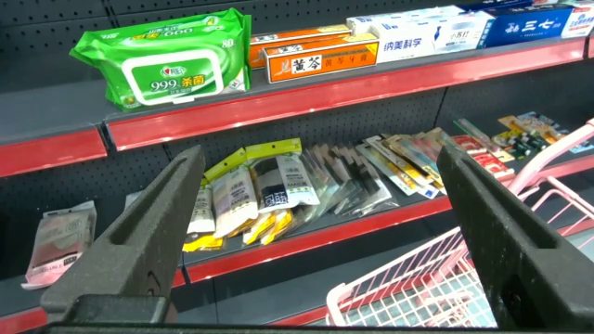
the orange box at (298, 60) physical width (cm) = 4.6
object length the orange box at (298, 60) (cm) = 17.7
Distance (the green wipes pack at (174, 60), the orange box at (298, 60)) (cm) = 17.7
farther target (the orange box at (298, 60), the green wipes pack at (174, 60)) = orange box
